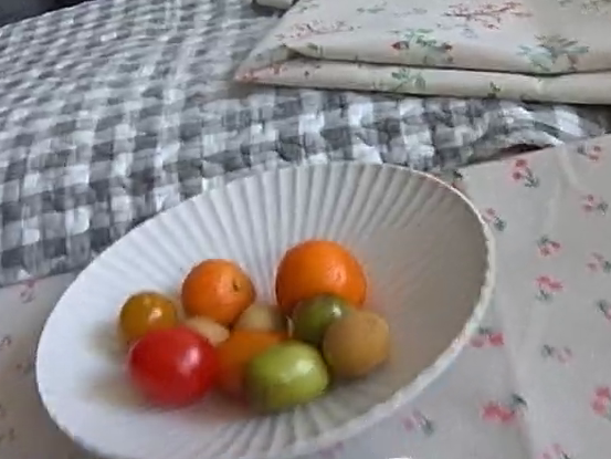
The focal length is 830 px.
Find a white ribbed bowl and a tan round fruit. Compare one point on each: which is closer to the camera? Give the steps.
White ribbed bowl: at (414, 231), depth ≈ 39.2 cm
Tan round fruit: at (354, 346), depth ≈ 32.9 cm
Comparison: 32.9 < 39.2
Answer: tan round fruit
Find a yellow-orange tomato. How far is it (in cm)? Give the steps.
Position in the image: (218, 287)
Edges: (183, 280), (252, 300)
Size in pixels = √((252 - 183)² + (300 - 280)²) = 72 px
Physical size ≈ 3.5 cm
Depth = focal length · physical size / size in pixels = 830 · 3.5 / 72 = 40.3 cm
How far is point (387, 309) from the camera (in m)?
0.38
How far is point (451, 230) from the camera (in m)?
0.37
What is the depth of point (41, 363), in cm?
38.2
